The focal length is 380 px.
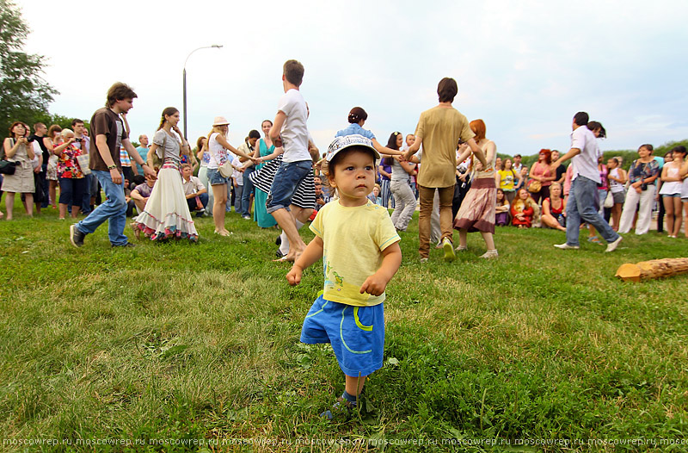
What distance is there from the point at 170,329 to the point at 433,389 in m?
2.07

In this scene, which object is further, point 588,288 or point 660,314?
point 588,288

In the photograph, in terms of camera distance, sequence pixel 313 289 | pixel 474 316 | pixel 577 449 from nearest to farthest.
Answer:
pixel 577 449 → pixel 474 316 → pixel 313 289

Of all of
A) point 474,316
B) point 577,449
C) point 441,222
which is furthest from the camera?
point 441,222

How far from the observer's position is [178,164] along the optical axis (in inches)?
260

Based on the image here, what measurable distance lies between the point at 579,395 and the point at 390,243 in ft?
4.81

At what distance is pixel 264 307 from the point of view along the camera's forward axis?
3369mm

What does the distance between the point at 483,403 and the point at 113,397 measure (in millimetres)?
2089

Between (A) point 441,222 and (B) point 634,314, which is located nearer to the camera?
(B) point 634,314

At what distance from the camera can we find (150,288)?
149 inches

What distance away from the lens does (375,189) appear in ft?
30.0

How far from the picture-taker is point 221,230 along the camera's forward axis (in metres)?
7.35

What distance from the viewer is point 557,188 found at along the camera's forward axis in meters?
11.8

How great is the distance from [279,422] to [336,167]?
4.57 feet

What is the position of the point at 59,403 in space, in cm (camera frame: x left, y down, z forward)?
(155, 96, 205)

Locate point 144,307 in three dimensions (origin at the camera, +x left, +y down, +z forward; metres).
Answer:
(1.80, 0.74, 3.40)

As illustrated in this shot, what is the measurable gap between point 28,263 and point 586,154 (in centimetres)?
868

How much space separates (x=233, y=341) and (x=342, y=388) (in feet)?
3.12

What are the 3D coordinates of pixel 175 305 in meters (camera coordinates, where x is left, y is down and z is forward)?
(1.54, 0.72, 3.44)

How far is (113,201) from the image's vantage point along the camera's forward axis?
5.63 metres

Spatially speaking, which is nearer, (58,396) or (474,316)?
(58,396)

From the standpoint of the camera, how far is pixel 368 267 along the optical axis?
201 centimetres

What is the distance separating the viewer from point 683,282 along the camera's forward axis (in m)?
4.61
